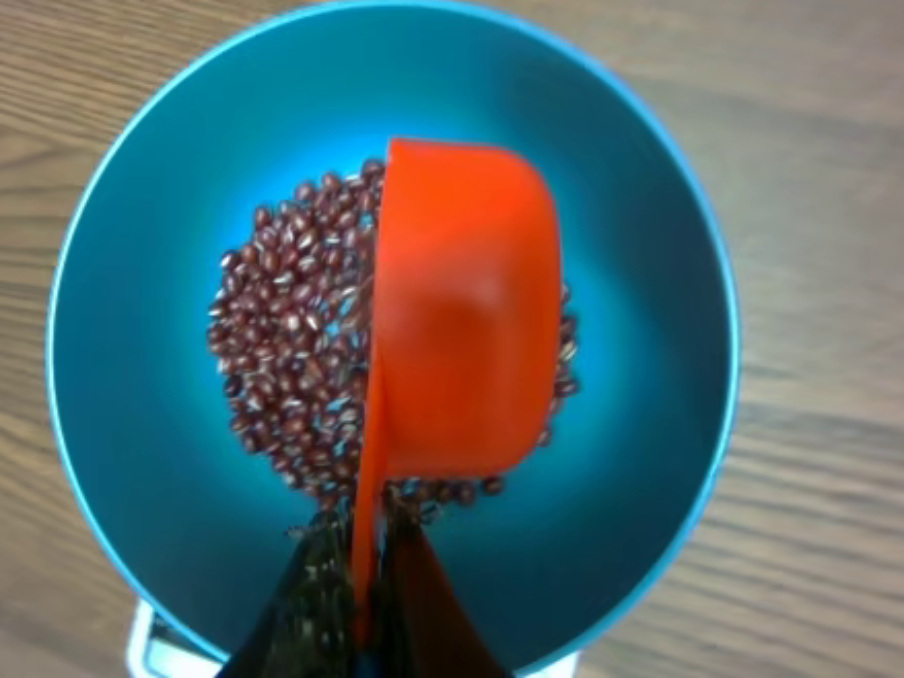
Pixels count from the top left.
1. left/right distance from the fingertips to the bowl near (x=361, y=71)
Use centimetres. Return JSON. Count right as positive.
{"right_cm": -0.6}
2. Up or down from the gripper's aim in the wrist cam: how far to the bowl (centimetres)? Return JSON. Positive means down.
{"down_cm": -5.3}
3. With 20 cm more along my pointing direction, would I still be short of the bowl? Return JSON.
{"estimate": false}
